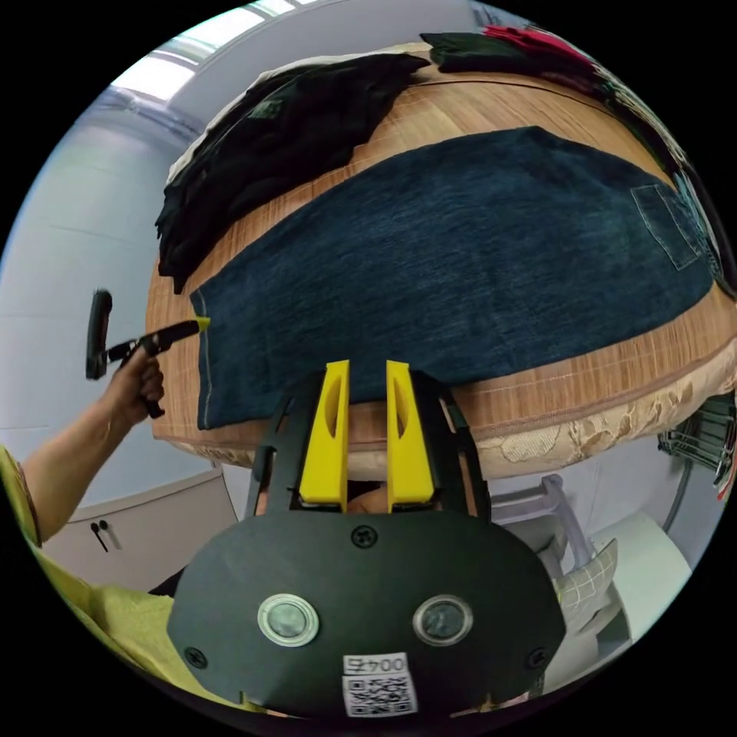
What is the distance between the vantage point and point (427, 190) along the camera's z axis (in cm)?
15.6

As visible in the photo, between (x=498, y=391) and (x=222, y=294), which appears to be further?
(x=222, y=294)

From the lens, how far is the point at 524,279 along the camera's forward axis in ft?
0.438

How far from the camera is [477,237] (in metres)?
0.146

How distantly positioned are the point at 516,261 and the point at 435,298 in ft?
0.253

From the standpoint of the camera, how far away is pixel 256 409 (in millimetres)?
221

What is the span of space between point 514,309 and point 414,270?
8.8 centimetres

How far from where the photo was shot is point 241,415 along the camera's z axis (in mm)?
229

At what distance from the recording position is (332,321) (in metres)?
0.193

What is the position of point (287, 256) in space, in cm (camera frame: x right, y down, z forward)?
(-9.7, -13.8, 21.4)

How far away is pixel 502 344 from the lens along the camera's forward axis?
0.141 m

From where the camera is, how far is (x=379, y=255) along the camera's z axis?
0.177m

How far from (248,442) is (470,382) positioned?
267 mm

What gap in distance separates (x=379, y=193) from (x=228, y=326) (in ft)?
0.824

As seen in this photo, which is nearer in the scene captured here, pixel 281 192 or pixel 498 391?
pixel 498 391

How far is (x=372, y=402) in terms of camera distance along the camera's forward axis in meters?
0.181

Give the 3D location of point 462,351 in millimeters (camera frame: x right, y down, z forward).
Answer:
(69, -18, 152)

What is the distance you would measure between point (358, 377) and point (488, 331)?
0.111m

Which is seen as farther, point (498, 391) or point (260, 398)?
point (260, 398)

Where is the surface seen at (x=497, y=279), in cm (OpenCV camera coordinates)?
(10.0, -7.6, 14.2)

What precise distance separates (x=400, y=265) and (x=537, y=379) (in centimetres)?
14.8
